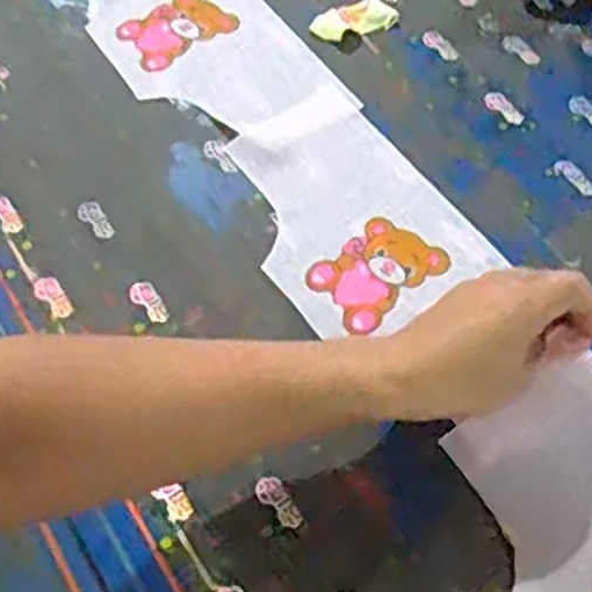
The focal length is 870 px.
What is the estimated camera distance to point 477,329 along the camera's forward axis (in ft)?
1.539

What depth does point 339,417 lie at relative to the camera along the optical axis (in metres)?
0.467

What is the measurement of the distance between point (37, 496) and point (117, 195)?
0.271m

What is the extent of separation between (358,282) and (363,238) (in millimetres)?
33

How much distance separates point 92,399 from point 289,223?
0.240 meters

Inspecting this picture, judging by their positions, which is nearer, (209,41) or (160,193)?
(160,193)

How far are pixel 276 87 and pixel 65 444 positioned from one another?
35.8 centimetres

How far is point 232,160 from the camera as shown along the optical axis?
62.6 cm

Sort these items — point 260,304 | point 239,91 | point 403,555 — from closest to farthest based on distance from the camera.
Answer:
point 403,555 < point 260,304 < point 239,91

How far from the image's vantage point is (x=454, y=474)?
513 millimetres

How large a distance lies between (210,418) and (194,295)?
161mm

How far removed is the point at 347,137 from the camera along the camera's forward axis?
2.085ft

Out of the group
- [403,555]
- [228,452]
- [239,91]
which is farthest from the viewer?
[239,91]

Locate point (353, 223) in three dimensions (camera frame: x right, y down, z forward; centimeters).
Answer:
(4.0, -5.0, 60.0)

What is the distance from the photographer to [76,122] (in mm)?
632

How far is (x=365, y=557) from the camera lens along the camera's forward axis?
1.631ft

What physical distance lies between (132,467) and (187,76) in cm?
35.0

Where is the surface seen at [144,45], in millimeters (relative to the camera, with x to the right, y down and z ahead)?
(-120, -198, 677)

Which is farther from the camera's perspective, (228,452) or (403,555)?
(403,555)

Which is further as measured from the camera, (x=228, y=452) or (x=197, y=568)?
(x=197, y=568)

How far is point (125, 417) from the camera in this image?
16.15 inches

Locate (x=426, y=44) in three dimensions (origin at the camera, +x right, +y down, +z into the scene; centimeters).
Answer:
(10.4, -20.1, 68.8)

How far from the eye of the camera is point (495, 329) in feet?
1.542
